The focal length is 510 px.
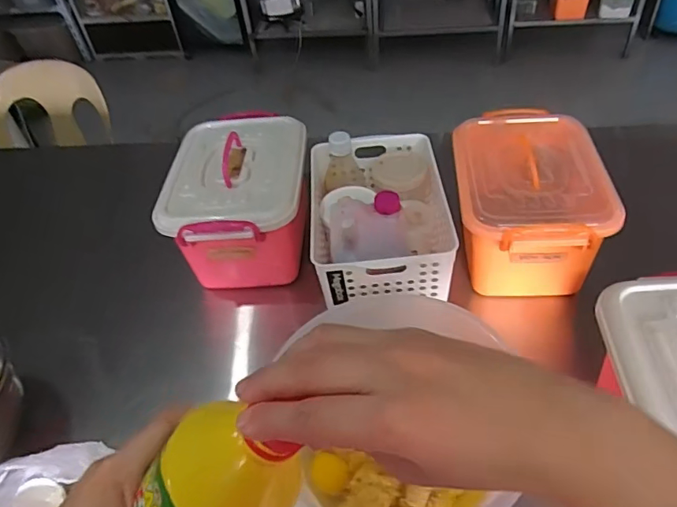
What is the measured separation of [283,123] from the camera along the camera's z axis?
798mm

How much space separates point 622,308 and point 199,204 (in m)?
0.517

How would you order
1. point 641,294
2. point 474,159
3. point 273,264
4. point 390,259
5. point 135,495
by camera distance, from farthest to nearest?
point 273,264
point 474,159
point 390,259
point 641,294
point 135,495

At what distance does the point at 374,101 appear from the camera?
2.859m

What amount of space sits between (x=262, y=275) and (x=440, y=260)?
0.924 ft

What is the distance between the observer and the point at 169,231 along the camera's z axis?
666 millimetres

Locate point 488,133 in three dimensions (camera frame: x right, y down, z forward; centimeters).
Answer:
(21.7, -17.4, 72.4)

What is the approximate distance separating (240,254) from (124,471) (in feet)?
1.508

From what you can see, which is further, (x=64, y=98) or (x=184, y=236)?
(x=64, y=98)

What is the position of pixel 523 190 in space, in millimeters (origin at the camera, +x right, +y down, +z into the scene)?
(231, -78, 620)

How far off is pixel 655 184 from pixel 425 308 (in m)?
0.471

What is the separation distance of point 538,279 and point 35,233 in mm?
1607

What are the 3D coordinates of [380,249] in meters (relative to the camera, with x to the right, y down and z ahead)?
(0.052, -0.004, 0.618)

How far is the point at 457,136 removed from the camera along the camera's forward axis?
2.420 ft

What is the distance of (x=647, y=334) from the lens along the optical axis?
0.464m

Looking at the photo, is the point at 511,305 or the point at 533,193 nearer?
the point at 533,193

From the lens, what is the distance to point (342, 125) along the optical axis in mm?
2829

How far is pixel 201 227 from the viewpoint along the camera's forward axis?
0.660 meters

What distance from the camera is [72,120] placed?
151.8 cm

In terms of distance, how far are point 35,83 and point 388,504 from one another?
5.016ft

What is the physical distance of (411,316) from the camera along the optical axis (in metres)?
0.567

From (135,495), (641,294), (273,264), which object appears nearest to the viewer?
(135,495)

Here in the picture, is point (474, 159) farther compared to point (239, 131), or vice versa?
point (239, 131)
